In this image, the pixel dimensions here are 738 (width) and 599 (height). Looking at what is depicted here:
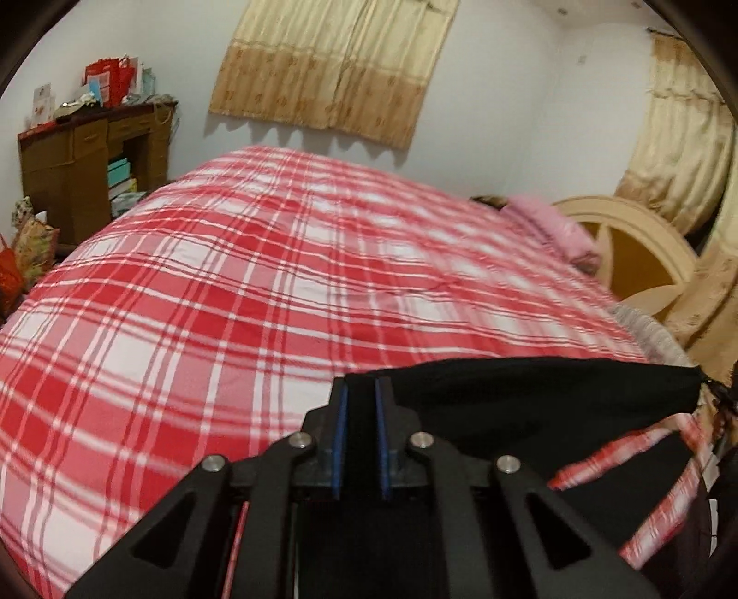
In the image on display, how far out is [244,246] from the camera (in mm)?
355

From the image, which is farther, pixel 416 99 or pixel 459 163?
pixel 459 163

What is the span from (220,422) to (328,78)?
6.797ft

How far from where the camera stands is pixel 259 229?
1.325 ft

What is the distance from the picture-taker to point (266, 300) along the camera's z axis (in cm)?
30.1

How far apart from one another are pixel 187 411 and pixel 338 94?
203.7 cm

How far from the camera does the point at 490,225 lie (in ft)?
3.416

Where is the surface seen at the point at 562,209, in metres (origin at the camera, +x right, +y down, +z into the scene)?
(1.364, -0.705, 1.452)

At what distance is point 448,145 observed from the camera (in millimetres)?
1868

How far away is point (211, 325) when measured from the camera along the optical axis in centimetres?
24.1

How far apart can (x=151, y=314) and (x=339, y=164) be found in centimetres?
106.3

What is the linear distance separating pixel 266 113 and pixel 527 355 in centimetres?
209.1

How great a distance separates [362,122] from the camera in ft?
5.503

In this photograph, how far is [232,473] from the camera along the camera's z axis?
0.067m

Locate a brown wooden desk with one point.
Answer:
[88,161]

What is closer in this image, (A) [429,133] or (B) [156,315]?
(B) [156,315]

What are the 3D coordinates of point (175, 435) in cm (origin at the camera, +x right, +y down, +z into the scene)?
(-12.7, 8.4, 15.1)

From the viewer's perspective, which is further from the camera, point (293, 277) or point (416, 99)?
point (416, 99)
